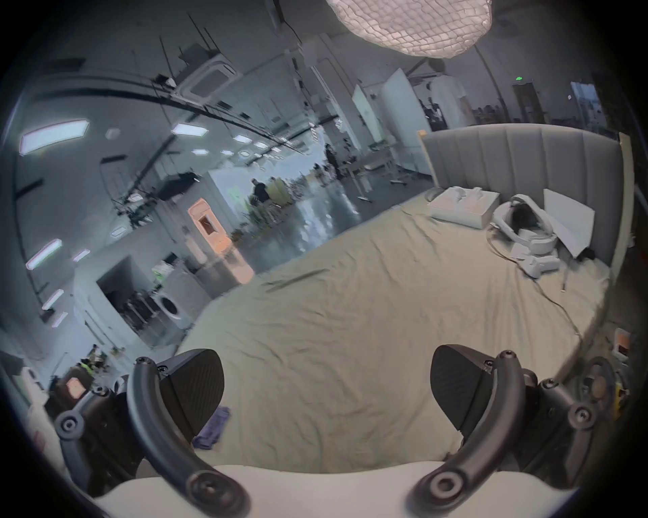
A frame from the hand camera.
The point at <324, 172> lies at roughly 673.6 cm from the camera.
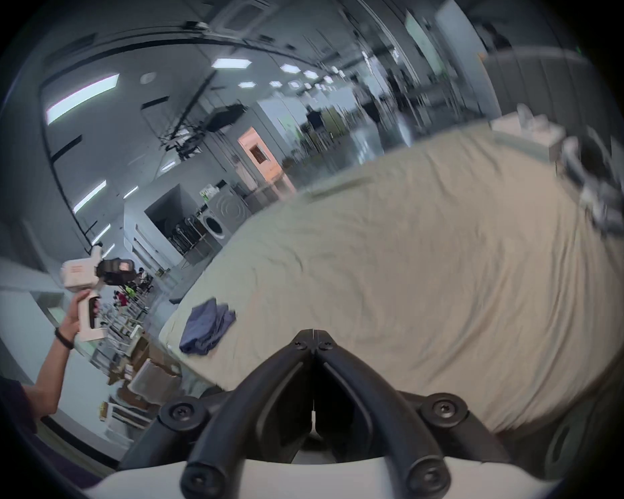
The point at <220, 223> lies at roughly 261.4 cm from the camera.
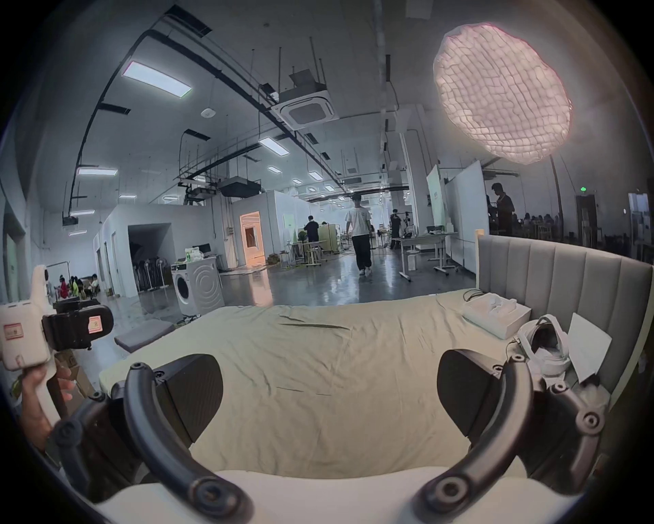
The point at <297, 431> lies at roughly 35.2 cm from the camera.
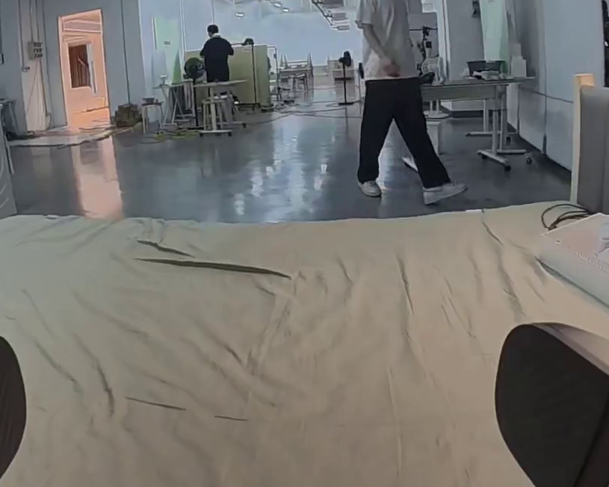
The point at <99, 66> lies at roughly 663.1 cm from the camera.
